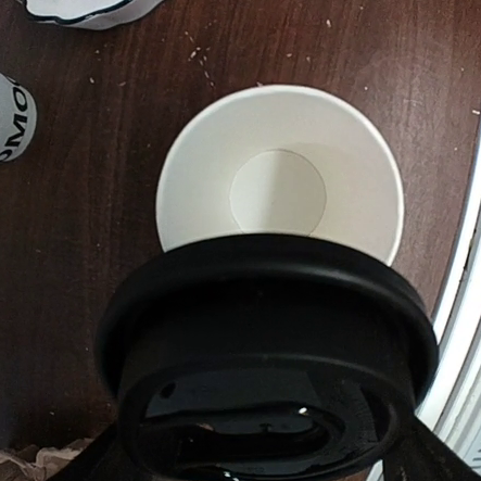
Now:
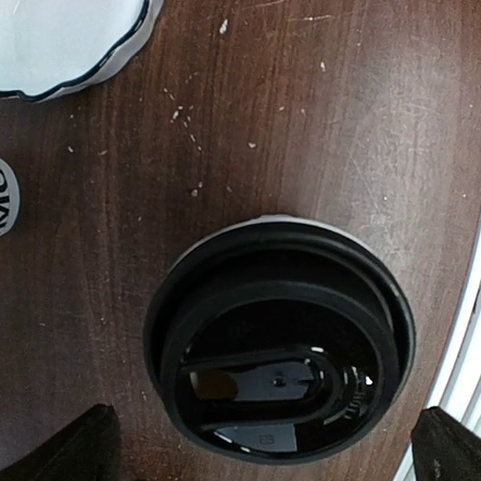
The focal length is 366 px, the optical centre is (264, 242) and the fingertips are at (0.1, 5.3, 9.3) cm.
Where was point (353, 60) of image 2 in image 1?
[356, 20]
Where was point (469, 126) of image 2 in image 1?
[461, 87]
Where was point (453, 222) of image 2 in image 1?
[445, 172]
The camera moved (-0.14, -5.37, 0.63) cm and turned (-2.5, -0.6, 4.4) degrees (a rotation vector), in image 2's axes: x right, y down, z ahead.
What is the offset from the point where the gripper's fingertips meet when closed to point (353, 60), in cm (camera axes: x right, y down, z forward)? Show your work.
In image 1: (356, 20)
Lens distortion: too large to triangulate
Estimated depth ≈ 19.7 cm
Right of the camera ≈ 5.4 cm
Down from the camera ≈ -11.0 cm
From the fingertips = (right, down, depth) - fingertips = (5.4, -11.0, 19.7) - (0.1, 5.3, 9.3) = (5.3, -16.3, 10.4) cm
Between the fingers? no
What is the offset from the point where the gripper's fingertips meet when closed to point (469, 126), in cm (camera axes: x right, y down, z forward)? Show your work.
In image 1: (461, 87)
Lens distortion: too large to triangulate
Estimated depth ≈ 20.2 cm
Right of the camera ≈ 13.2 cm
Down from the camera ≈ -7.5 cm
From the fingertips = (right, down, depth) - fingertips = (13.2, -7.5, 20.2) - (0.1, 5.3, 9.3) = (13.1, -12.8, 10.9) cm
Between the fingers? no
